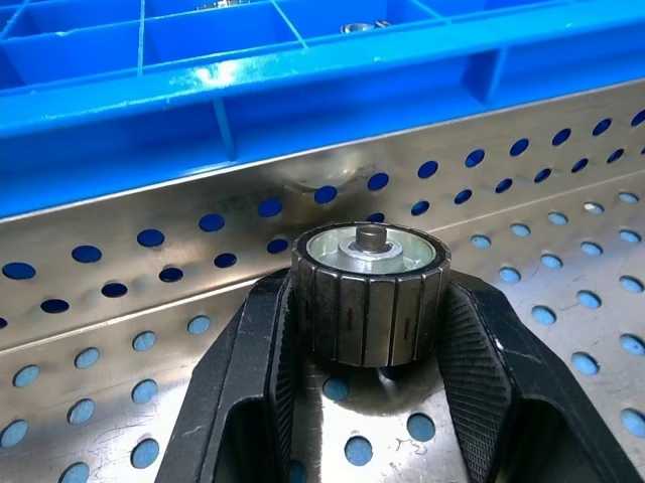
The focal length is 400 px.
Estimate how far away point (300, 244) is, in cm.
8.9
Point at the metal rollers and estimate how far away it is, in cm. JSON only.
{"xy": [370, 293], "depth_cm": 7.6}
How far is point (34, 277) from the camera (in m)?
0.091
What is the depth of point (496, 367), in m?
0.063
